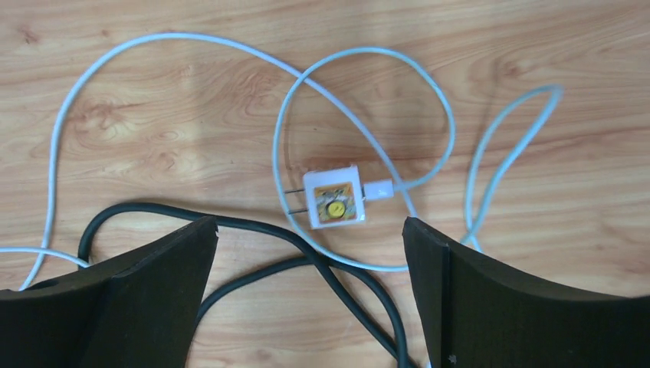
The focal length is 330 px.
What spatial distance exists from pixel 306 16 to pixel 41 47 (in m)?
0.18

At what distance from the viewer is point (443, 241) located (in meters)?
0.11

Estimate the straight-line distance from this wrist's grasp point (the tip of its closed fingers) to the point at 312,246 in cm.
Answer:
7.7

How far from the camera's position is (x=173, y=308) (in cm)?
10.8

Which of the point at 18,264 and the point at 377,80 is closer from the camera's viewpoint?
the point at 377,80

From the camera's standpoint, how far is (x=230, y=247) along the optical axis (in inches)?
9.11

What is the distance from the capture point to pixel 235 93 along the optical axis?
8.45 inches

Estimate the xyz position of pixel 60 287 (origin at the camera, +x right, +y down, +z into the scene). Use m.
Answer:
(-0.057, 0.023, 0.071)

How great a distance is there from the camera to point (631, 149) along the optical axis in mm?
194

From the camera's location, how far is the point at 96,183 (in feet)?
0.78

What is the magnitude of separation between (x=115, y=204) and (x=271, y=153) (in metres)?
0.12

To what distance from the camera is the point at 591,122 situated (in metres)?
0.19

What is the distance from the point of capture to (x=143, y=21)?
0.702 feet

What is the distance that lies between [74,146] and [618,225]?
1.199ft

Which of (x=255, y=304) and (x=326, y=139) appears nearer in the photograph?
(x=326, y=139)

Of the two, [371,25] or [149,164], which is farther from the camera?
[149,164]

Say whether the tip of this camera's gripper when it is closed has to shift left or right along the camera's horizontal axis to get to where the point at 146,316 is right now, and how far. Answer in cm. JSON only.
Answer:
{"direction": "left", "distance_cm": 4.3}

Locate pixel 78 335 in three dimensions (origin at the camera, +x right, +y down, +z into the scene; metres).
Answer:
(-0.050, 0.031, 0.066)

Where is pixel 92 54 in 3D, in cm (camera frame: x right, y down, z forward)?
(-15.6, -8.6, 22.1)

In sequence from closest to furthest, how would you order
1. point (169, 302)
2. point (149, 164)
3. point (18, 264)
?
point (169, 302) < point (149, 164) < point (18, 264)

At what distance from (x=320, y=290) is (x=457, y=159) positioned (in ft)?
0.41

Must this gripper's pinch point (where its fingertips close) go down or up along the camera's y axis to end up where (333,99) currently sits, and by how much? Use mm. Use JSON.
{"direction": "up", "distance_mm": 71}

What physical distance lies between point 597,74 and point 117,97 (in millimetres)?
303

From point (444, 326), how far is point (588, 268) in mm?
169

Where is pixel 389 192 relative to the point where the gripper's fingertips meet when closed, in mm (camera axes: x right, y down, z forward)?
(45, -14, 39)

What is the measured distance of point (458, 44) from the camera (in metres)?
0.20

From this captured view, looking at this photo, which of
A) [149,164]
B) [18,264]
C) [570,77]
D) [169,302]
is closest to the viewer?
[169,302]
